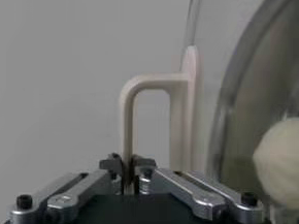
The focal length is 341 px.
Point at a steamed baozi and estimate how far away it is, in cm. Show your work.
Position in the image: (296, 162)
Endpoints: (295, 117), (295, 210)
Size in the image = 210 − 117 = 93 px
Real size ≈ 7.7 cm
Depth = focal length × real size / size in the image = 341 × 7.7 / 93 = 28.2 cm
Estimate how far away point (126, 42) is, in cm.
51.2
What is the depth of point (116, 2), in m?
0.506
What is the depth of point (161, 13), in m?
0.509
